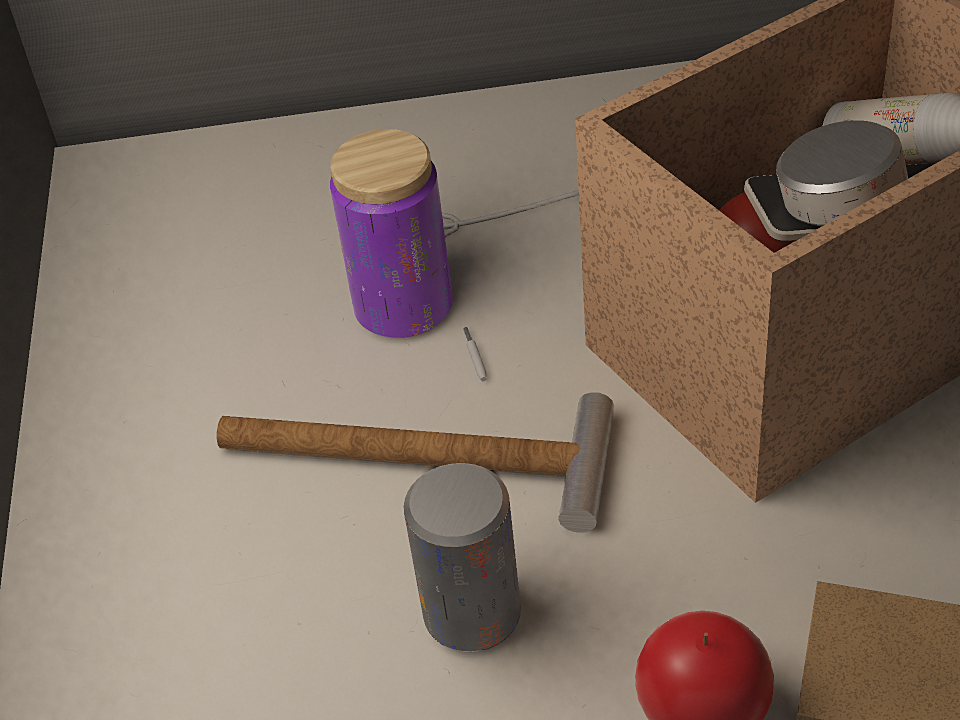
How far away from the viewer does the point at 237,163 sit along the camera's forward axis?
141.4cm

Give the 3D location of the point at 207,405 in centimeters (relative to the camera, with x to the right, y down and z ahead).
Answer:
(-21.1, 3.5, 120.4)

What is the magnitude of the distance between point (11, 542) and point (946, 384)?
0.697m

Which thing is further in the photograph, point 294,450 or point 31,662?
point 294,450

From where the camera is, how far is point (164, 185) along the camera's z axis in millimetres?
1400

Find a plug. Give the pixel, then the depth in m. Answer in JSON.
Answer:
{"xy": [475, 356], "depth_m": 1.207}

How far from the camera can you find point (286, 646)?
1.041m

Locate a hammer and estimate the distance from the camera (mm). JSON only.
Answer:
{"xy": [452, 448], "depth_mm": 1121}

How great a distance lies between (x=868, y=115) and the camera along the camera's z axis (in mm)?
1156

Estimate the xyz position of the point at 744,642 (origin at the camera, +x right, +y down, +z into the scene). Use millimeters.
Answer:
(158, 169, 930)

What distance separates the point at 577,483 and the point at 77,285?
0.492 m

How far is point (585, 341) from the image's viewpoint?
121.3 centimetres

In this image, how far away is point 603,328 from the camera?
117.4 centimetres

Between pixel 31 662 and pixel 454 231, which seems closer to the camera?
pixel 31 662

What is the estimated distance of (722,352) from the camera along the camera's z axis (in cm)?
103.4

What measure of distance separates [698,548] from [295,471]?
302 mm

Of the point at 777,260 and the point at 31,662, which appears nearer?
the point at 777,260

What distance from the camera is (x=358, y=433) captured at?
1.136 m

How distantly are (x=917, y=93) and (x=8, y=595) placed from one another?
0.770 meters
